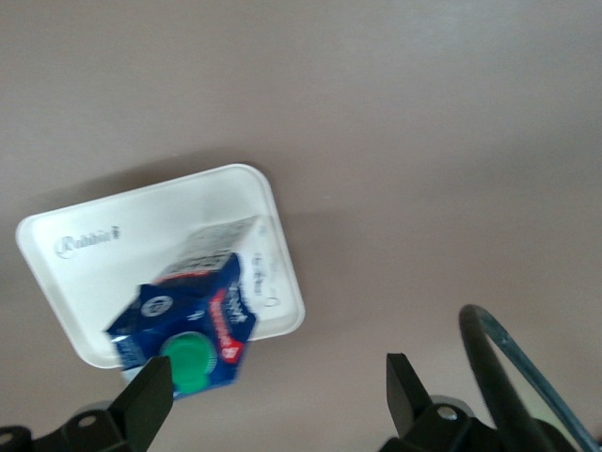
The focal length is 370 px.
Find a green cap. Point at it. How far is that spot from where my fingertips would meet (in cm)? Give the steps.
Where the fingertips would meet: pixel (279, 360), depth: about 16.4 cm
Green cap: pixel (191, 352), depth: about 22.9 cm
Forward = object depth - fingertip depth = 22.9 - 16.4 = 6.5 cm
Right of the fingertips: about -6.0 cm
Down from the fingertips: about 1.9 cm
Distance = sqrt(forward^2 + right^2 + down^2) = sqrt(6.5^2 + (-6.0)^2 + 1.9^2) = 9.0 cm
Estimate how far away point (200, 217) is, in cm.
41.5
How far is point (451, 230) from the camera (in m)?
0.420
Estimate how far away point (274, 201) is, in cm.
41.3
